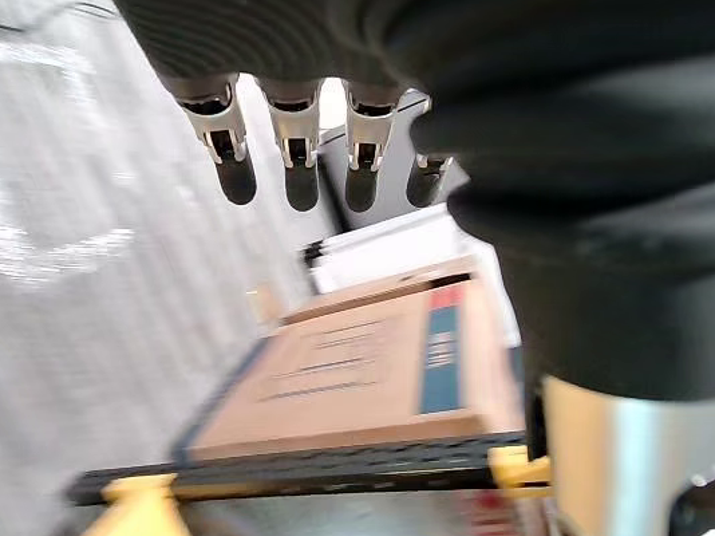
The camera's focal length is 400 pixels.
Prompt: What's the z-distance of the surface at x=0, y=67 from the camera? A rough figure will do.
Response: The camera is 705 millimeters from the surface at x=0, y=67.

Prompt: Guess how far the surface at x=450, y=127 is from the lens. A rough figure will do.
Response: Maybe 62 millimeters.

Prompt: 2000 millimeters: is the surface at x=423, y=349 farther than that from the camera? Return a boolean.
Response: false

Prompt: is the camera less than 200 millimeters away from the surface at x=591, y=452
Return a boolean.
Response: true

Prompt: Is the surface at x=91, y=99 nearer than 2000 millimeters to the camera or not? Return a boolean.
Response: true

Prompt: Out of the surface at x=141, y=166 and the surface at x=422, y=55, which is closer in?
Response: Closer: the surface at x=422, y=55

